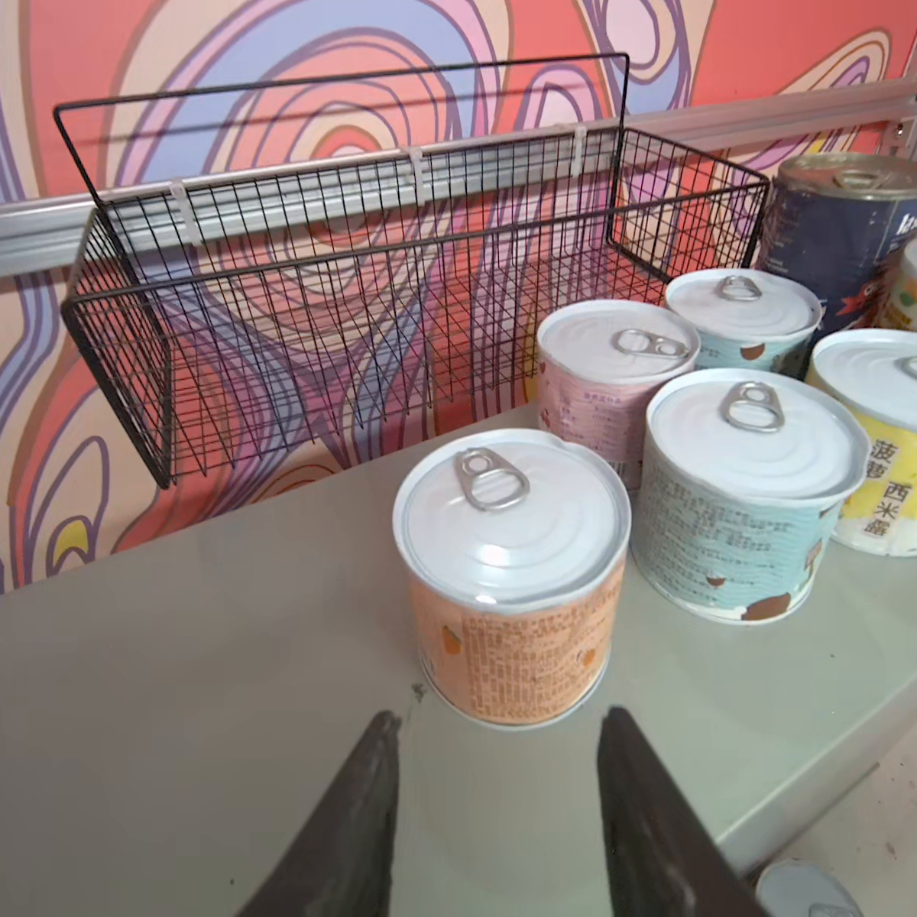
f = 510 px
The camera sees the orange-labelled can at a depth of 14.6 centimeters.
The lateral shift required before the jaws line up with the orange-labelled can is 0.6 centimeters right.
